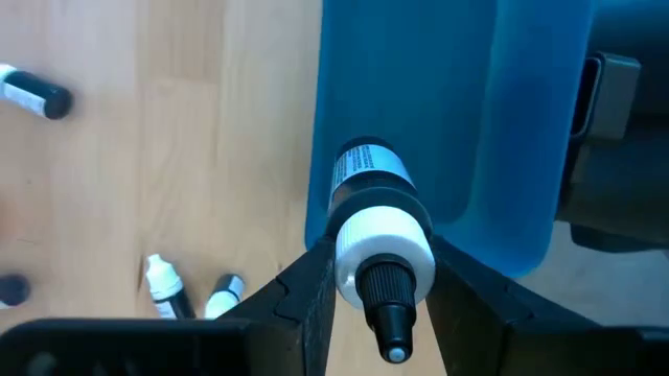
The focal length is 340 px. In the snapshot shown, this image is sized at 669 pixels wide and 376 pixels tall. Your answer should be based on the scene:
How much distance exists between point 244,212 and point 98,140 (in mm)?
96

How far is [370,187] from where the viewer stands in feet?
0.334

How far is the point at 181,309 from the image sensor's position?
0.704 feet

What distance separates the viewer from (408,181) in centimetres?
11.5

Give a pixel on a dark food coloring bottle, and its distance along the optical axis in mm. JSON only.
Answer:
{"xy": [366, 172], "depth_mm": 113}

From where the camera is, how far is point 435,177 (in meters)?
0.240

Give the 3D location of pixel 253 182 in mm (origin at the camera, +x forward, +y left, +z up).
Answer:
(222, 55, 6)

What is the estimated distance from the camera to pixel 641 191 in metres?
0.218

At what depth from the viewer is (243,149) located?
8.57 inches

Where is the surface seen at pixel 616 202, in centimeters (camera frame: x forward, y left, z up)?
(22.1, -18.4, -0.7)

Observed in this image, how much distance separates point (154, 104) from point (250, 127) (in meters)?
0.058

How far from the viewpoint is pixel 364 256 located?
0.086 meters

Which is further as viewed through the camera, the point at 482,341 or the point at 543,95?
the point at 543,95

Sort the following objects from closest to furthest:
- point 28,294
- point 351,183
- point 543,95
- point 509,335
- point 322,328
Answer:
1. point 509,335
2. point 322,328
3. point 351,183
4. point 543,95
5. point 28,294

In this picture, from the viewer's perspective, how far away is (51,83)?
0.193 meters

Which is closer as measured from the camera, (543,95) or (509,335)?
(509,335)

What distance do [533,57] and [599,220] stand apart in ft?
0.411

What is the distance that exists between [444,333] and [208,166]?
0.179 m
